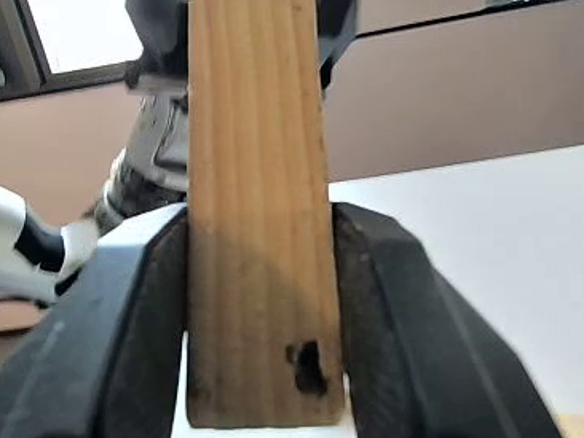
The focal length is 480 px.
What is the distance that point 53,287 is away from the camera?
14.87 inches

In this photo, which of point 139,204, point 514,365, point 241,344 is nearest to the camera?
point 514,365

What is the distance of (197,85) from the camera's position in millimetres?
102

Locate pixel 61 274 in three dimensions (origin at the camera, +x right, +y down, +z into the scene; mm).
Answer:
(-182, 44, 379)

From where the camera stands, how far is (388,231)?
8.1 centimetres

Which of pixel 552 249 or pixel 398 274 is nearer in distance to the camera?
pixel 398 274

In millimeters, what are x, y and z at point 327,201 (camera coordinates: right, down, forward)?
(7, -4, 97)

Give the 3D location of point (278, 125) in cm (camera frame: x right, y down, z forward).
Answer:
(-0.3, -2.0, 10.0)

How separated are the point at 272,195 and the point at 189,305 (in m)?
0.026

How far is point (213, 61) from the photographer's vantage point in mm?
103

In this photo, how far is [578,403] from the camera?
379 millimetres

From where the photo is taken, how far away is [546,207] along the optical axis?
665mm

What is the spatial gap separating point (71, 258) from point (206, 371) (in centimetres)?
33.1

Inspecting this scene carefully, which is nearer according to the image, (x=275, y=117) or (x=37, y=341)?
(x=37, y=341)

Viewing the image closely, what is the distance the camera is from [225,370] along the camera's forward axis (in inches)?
3.56

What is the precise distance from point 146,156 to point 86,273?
251mm

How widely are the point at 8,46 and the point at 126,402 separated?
1.743 metres

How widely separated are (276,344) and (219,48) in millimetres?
63

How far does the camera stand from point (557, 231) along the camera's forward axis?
0.605 meters

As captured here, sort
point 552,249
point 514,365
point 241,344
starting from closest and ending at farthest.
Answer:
point 514,365 → point 241,344 → point 552,249

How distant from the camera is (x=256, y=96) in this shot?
0.333ft

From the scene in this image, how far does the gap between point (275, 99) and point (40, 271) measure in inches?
13.21

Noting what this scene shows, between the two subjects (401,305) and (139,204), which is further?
(139,204)
